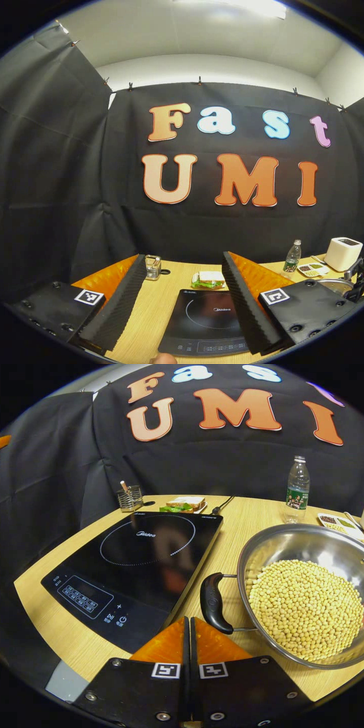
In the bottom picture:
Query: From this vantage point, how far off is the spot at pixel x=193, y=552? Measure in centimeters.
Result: 25.1 cm
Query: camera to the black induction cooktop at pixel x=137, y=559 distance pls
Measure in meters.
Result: 0.250 m
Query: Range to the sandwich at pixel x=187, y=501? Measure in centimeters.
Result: 48.3 cm
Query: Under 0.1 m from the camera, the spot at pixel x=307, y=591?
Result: no
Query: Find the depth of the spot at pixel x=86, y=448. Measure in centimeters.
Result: 68.3 cm
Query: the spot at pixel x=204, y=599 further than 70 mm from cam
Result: yes
